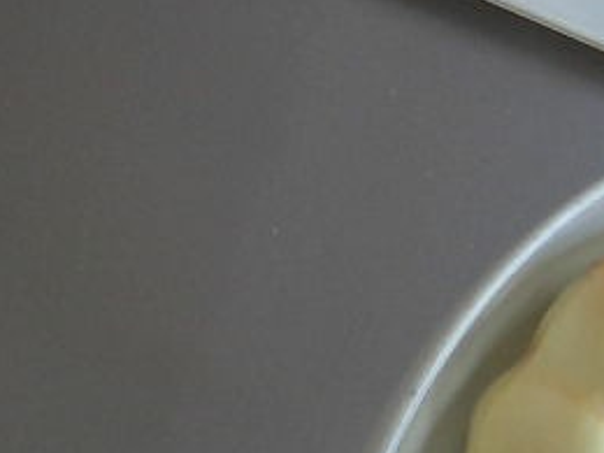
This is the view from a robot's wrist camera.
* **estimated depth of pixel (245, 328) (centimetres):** 34.3
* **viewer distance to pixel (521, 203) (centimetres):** 37.8
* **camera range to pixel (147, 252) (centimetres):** 33.2
